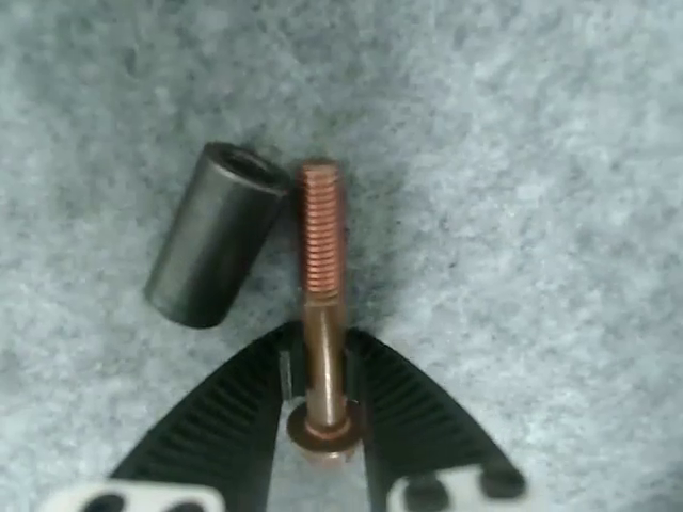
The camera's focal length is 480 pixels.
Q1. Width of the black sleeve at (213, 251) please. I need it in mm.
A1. 20 mm.

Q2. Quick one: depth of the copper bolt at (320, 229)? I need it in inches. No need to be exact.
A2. 4 in.

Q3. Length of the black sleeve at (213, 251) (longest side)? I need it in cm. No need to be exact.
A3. 5 cm.

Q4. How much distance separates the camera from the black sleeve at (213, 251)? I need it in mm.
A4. 111 mm.

